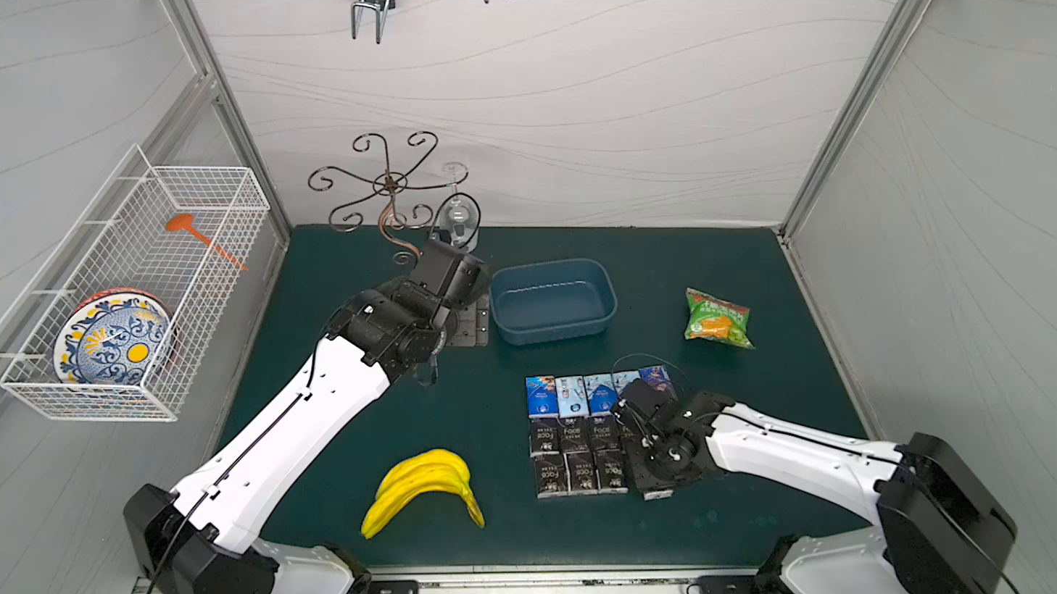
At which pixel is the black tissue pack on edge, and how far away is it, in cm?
(550, 471), 85.6 cm
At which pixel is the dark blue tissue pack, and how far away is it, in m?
(541, 390), 0.944 m
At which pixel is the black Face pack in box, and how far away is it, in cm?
(609, 464), 86.5 cm
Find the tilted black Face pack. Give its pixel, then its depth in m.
(582, 467), 0.863 m
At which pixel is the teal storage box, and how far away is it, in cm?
(542, 302), 110.5 cm
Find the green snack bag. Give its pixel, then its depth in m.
(715, 320), 1.013 m
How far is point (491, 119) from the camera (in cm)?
105.2
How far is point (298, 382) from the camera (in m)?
0.466
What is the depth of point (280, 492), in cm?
43.6
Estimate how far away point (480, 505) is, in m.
0.826
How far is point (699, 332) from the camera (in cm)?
100.9
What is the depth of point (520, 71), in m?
0.974
